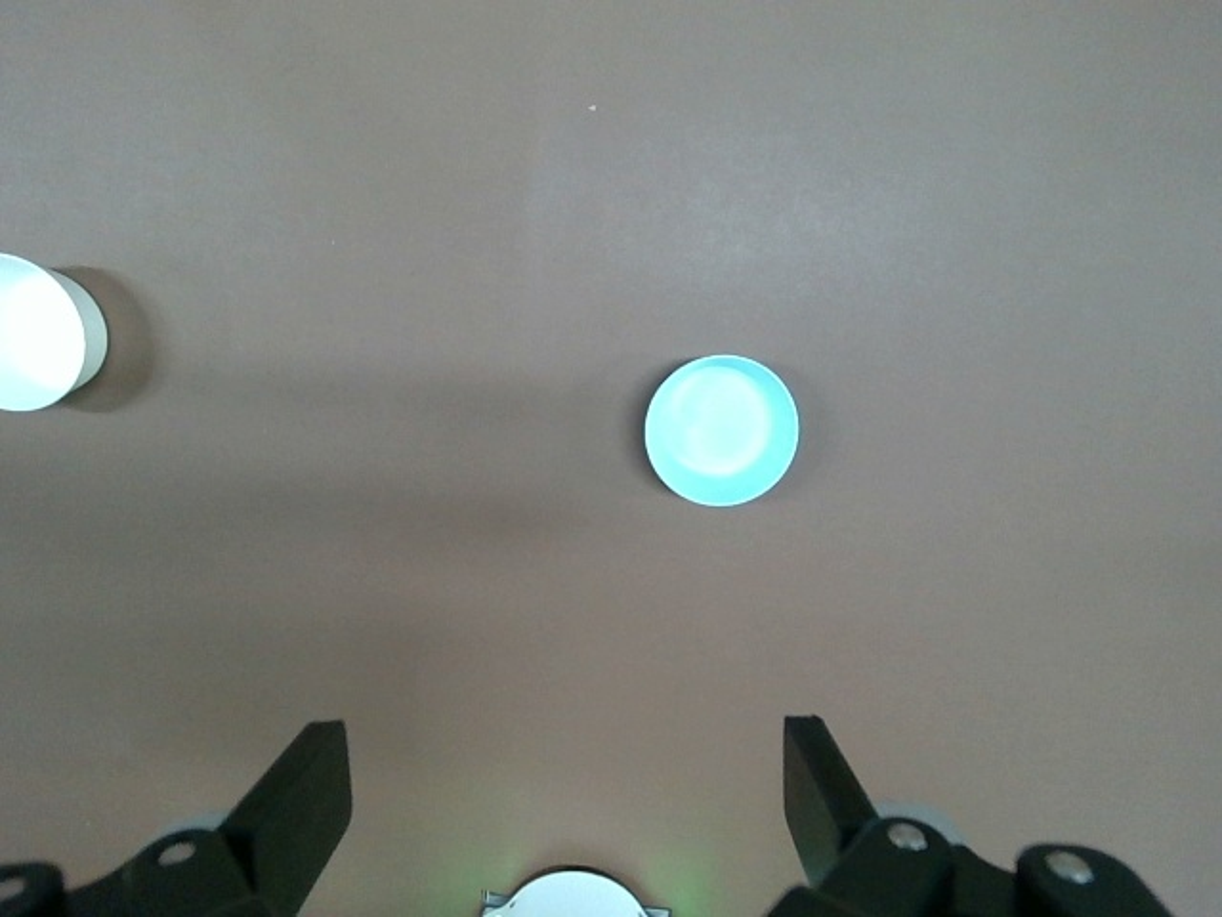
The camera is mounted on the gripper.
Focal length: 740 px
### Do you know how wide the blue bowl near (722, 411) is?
120 mm

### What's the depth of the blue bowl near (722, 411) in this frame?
608 mm

